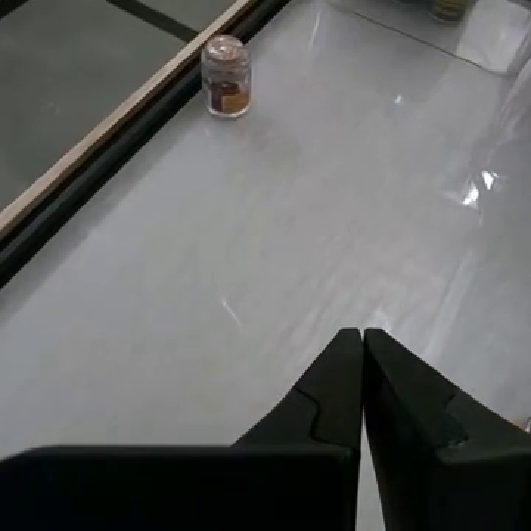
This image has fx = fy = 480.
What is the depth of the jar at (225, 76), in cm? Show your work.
Physical size ≈ 6.5 cm
Endpoints: (225, 36), (225, 117)
Size in the image = 117 - 36 = 81 px
Distance = focal length * physical size / size in the image = 480 * 6.5 / 81 = 38.5 cm
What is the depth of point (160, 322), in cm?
33.2
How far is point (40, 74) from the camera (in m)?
1.526
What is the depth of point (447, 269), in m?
0.383
